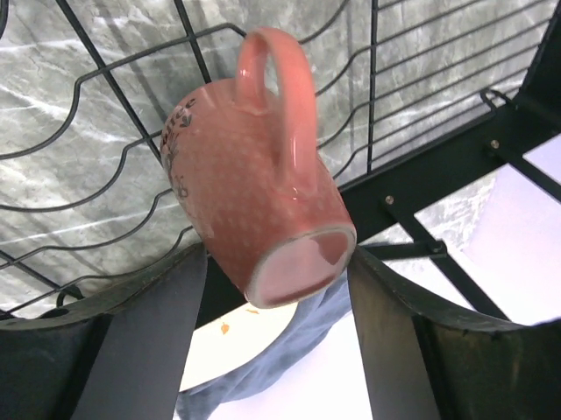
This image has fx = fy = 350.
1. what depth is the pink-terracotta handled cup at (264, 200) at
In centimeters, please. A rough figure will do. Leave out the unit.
12
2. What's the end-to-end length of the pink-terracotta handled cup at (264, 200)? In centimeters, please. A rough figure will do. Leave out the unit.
10
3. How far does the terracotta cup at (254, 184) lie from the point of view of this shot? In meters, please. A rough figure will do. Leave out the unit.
0.12
